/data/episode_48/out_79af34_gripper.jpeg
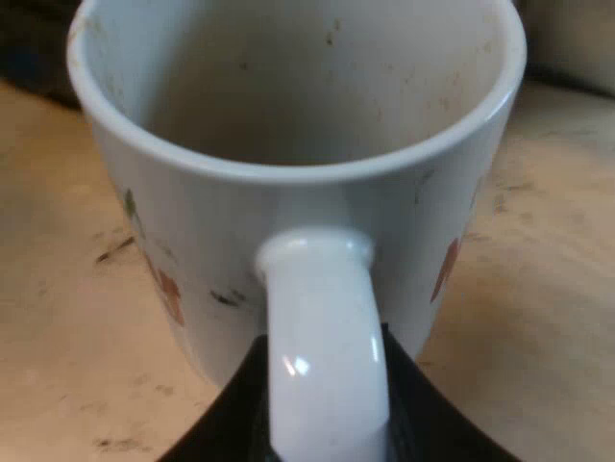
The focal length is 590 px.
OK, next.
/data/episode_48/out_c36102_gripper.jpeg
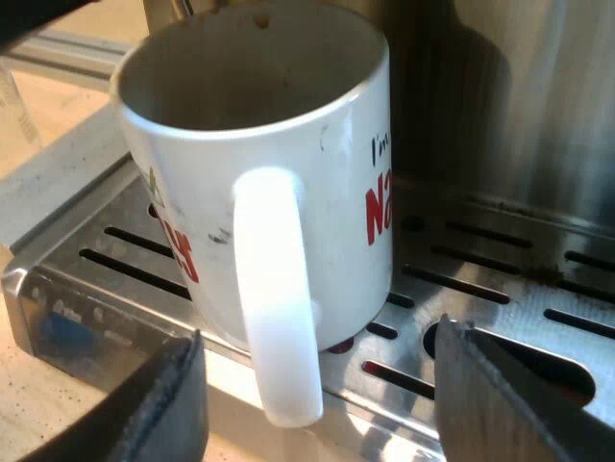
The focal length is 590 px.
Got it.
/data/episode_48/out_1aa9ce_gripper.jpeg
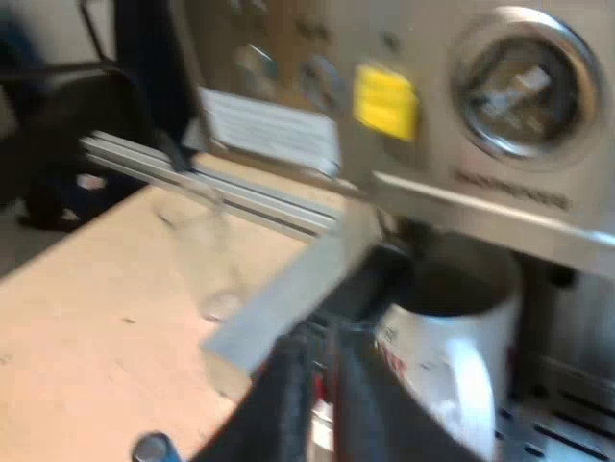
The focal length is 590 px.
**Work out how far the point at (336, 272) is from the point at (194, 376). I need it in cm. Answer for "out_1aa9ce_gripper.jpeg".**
About 14.3 cm

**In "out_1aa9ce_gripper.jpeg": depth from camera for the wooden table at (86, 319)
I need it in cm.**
About 54.6 cm

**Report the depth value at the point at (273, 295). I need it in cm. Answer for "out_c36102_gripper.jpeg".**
About 13.9 cm

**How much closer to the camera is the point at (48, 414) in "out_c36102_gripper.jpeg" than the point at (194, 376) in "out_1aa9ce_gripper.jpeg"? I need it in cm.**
20.8 cm

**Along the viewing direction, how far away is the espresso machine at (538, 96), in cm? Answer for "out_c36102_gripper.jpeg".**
About 22.1 cm

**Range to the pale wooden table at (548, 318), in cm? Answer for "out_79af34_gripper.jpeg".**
About 30.0 cm

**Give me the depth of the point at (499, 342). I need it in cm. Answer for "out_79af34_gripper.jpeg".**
About 29.5 cm

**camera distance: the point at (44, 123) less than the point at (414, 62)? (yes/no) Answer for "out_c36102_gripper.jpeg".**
No

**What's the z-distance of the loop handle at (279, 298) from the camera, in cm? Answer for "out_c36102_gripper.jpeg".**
About 13.9 cm

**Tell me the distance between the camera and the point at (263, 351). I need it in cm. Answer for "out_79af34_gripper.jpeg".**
About 9.0 cm

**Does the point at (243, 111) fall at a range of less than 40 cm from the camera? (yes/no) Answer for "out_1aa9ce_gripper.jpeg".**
Yes

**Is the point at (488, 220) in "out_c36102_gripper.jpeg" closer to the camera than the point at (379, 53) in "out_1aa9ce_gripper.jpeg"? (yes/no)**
No

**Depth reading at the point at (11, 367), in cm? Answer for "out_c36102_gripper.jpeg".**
About 29.4 cm

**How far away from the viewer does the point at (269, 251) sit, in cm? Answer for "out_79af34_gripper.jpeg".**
About 9.6 cm

